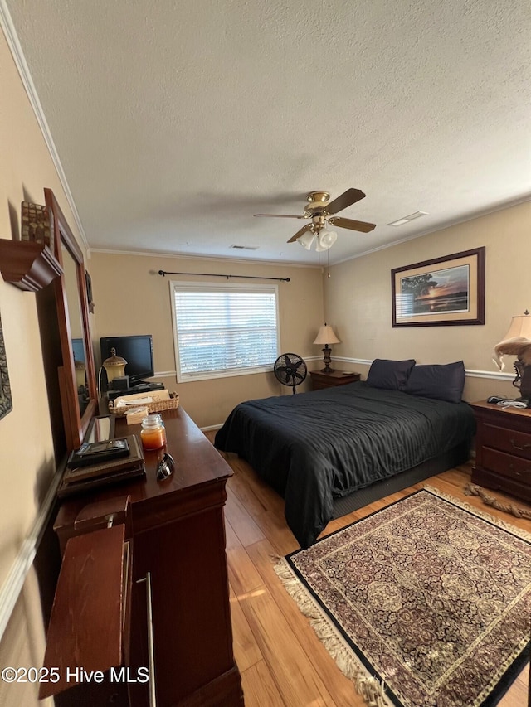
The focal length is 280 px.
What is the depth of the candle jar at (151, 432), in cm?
116.9
